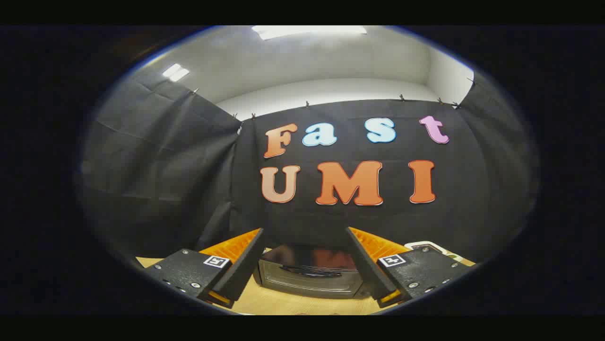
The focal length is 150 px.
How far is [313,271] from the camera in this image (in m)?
0.346

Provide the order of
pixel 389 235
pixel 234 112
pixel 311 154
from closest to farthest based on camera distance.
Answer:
1. pixel 389 235
2. pixel 311 154
3. pixel 234 112

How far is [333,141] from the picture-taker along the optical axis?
0.971 m

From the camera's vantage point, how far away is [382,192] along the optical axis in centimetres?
81.9

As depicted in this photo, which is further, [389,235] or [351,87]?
[351,87]

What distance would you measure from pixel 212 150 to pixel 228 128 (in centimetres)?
28.3

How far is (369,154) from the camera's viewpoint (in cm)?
87.8

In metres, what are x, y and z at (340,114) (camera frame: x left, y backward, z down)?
(-0.234, -0.987, -0.500)

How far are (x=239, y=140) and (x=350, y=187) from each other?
103.9cm

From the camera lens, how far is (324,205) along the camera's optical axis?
0.925 m

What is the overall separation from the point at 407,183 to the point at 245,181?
45.29 inches

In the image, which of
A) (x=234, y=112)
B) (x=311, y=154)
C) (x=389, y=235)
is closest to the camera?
(x=389, y=235)

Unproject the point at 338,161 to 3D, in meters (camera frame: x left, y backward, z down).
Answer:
(-0.195, -0.940, -0.110)

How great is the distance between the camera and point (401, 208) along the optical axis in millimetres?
761

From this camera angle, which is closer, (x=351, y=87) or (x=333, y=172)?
(x=333, y=172)

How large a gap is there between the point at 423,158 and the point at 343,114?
0.636 m

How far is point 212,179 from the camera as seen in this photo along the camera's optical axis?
1078 mm

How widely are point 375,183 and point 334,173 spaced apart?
0.839 feet

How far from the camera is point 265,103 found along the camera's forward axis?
1.492 m

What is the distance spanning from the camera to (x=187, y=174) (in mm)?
851

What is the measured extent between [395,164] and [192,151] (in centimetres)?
136.5

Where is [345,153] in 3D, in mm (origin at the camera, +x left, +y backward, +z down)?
(-243, -931, -168)

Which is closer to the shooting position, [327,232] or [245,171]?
[327,232]
